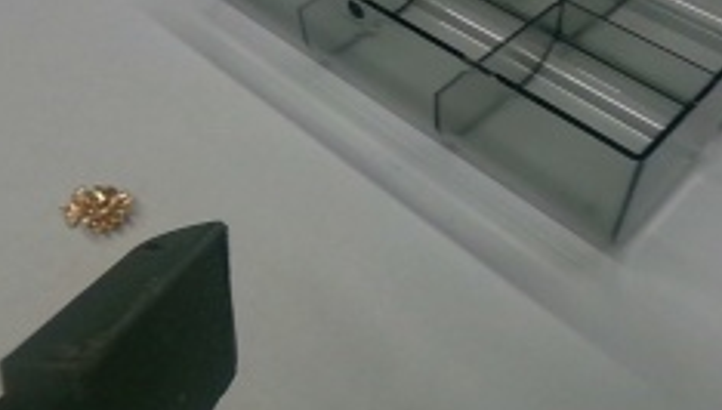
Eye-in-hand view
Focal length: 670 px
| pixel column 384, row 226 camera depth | 19 cm |
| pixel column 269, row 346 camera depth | 17 cm |
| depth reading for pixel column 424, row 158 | 21 cm |
